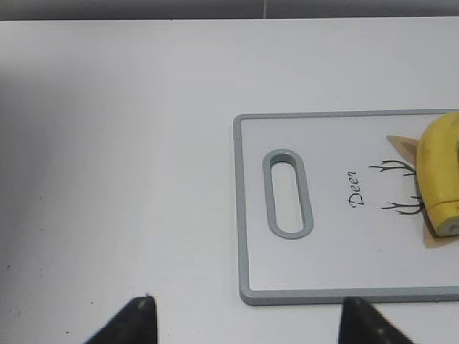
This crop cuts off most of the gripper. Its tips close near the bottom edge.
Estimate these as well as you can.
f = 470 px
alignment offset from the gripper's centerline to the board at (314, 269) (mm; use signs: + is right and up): (59, -118)
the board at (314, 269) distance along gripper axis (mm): 255
